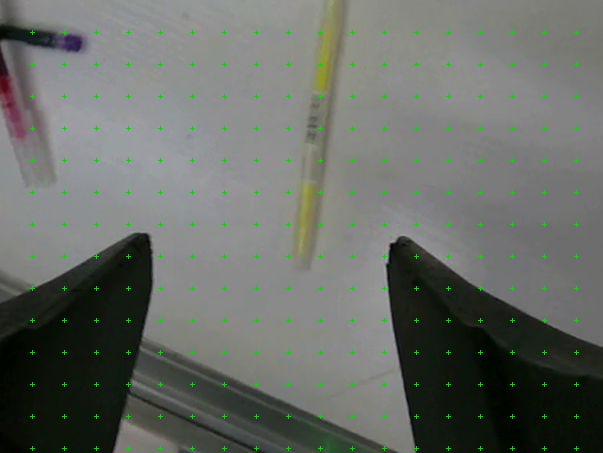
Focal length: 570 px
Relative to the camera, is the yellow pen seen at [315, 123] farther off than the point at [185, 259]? no
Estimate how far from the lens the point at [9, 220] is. 341 mm
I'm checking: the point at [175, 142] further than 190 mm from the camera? yes
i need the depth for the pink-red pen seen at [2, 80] 291 mm
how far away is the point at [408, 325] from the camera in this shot 125 mm
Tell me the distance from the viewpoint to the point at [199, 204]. 312 mm
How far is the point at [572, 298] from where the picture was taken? 295 mm
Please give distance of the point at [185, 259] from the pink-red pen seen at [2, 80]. 140 mm
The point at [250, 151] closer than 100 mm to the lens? no
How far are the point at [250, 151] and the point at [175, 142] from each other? 42 mm
